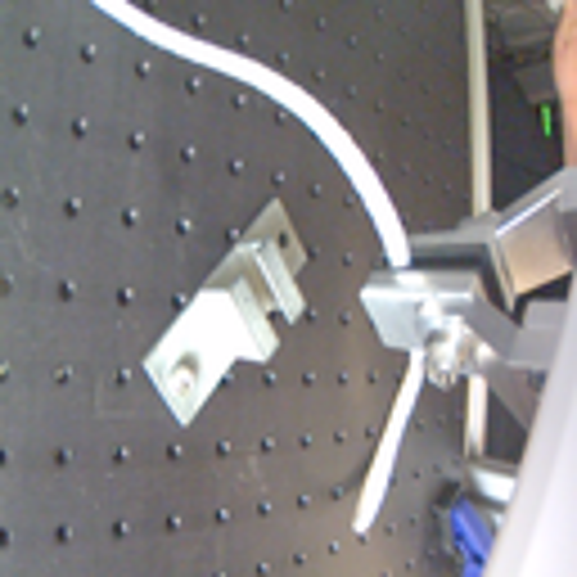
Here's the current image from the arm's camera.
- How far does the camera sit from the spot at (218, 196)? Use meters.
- about 0.216 m
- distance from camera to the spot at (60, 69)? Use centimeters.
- about 17.2 cm
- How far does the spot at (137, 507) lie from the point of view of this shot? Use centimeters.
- about 19.1 cm
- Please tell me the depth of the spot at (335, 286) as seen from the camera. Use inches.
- about 10.2 in
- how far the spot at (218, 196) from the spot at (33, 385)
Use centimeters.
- about 10.2 cm
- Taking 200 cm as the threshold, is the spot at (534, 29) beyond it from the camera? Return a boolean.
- false
